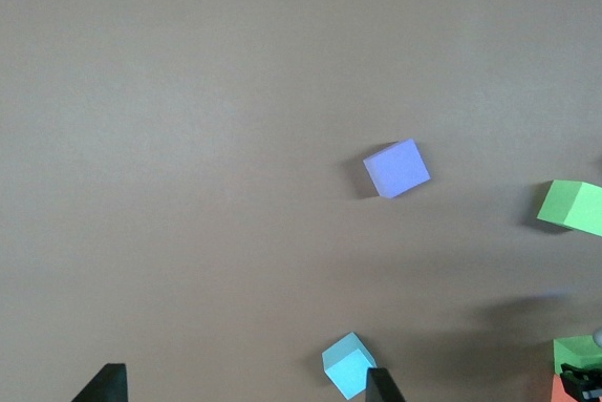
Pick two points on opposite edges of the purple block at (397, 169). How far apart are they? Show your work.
Physical size ≈ 6.1 cm
Opposite edges: (387, 148), (407, 190)
Size in pixels = √((407 − 387)² + (190 − 148)²) = 47 px
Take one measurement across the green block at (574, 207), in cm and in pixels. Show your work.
Physical size ≈ 6.1 cm
Opposite edges: (570, 228), (581, 182)
Size in pixels = √((581 − 570)² + (228 − 182)²) = 47 px
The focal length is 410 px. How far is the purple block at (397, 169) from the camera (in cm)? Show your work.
Depth = focal length × physical size ÷ size in pixels = 410 × 6.1 ÷ 47 = 53.2 cm
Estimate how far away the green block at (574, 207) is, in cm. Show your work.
Depth = focal length × physical size ÷ size in pixels = 410 × 6.1 ÷ 47 = 53.2 cm
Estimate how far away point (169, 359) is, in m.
0.666
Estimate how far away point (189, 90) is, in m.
0.586
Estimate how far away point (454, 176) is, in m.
0.595
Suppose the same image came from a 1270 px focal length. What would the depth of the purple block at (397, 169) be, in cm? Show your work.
Depth = focal length × physical size ÷ size in pixels = 1270 × 6.1 ÷ 47 = 164.8 cm
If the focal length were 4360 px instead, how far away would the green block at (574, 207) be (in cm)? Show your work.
Depth = focal length × physical size ÷ size in pixels = 4360 × 6.1 ÷ 47 = 565.9 cm
